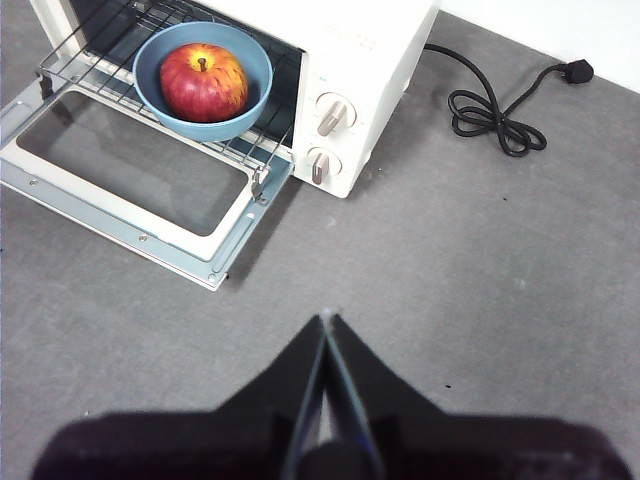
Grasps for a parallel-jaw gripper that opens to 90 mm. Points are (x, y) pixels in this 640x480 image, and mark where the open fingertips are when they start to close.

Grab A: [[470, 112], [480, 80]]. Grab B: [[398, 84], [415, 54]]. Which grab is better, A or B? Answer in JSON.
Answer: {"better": "A", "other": "off_balance"}

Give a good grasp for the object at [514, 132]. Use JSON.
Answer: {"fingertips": [[465, 103], [479, 82]]}

